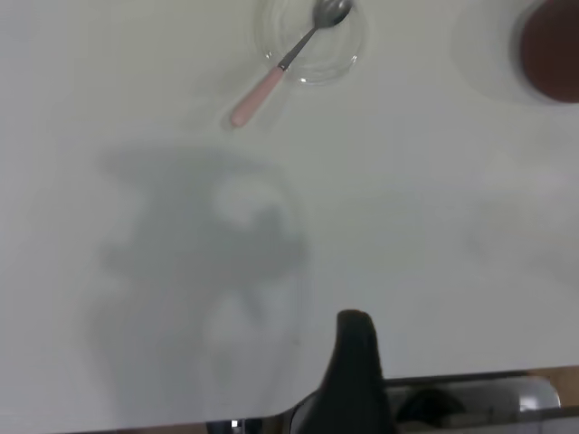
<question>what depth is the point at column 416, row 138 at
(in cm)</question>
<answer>about 47.0 cm</answer>
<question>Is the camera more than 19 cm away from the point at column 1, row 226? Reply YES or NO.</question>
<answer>YES</answer>
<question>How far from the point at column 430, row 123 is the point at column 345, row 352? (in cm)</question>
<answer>about 39.6 cm</answer>
